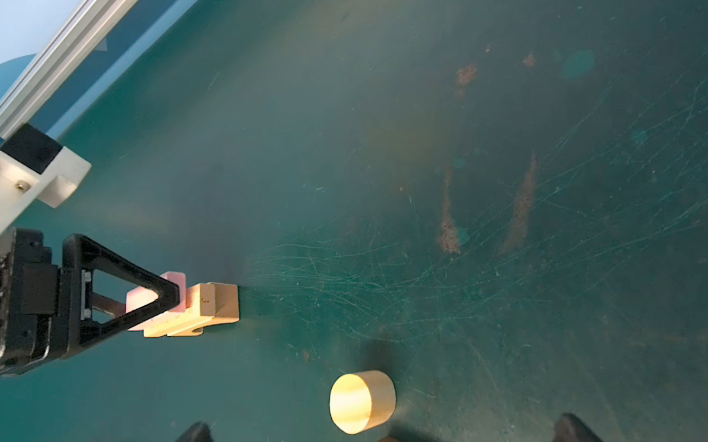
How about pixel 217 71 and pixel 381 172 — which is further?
pixel 217 71

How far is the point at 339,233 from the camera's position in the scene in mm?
294

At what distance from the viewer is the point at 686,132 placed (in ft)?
0.60

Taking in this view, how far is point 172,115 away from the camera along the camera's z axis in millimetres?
474

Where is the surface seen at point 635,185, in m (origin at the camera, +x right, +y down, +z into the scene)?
(0.147, -0.017, 0.191)

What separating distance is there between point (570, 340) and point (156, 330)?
309 millimetres

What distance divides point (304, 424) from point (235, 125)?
0.902 ft

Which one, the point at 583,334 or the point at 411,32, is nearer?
the point at 583,334

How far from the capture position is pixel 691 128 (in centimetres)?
18.2

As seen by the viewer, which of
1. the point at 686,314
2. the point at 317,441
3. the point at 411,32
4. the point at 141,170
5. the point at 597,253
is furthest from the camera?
the point at 141,170

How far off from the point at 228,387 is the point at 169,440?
0.09 m

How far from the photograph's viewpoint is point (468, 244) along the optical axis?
23.4 cm

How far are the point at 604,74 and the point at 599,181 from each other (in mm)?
60

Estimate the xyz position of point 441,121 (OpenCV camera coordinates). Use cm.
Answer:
(6.2, -6.5, 26.3)

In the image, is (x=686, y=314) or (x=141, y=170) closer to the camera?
(x=686, y=314)

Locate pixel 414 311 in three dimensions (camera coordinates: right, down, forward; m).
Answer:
(0.040, 0.055, 0.245)

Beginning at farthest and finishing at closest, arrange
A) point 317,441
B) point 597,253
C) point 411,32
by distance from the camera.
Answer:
point 411,32
point 317,441
point 597,253

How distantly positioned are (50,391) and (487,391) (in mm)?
558

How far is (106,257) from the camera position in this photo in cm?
24.4

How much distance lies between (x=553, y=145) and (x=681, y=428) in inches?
5.64

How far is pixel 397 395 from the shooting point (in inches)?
9.44

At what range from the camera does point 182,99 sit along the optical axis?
46.9 centimetres

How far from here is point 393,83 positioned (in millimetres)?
294
